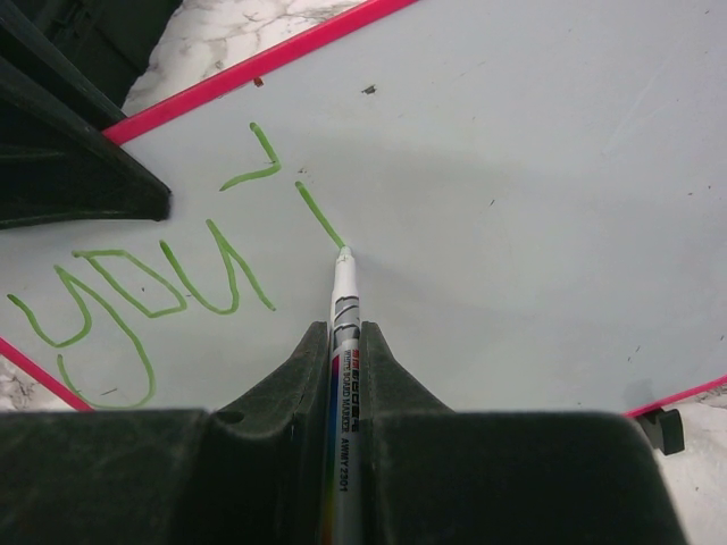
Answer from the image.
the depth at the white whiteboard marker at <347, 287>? 16 cm
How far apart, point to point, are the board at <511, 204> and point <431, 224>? 3 cm
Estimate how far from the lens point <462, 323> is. 22 cm
